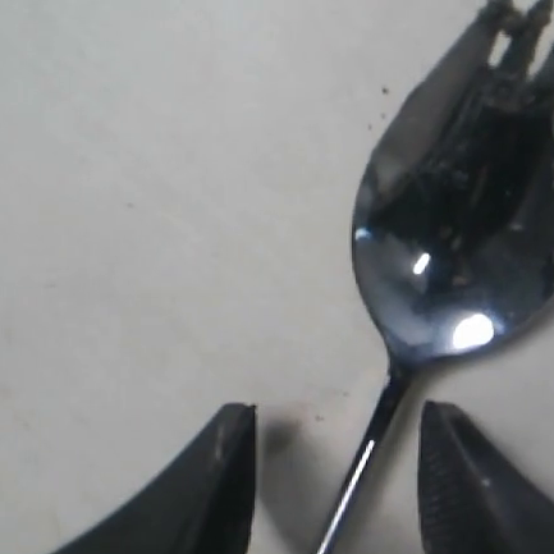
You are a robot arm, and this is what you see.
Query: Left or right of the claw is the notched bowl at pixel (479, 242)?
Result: right
